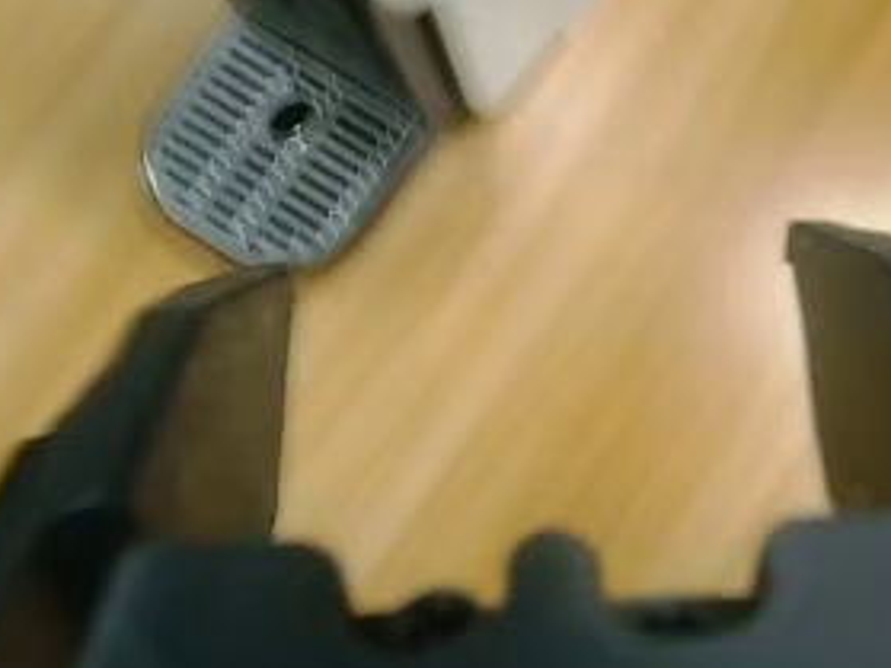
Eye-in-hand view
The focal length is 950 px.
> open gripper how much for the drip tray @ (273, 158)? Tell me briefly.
About 3.3 in across.
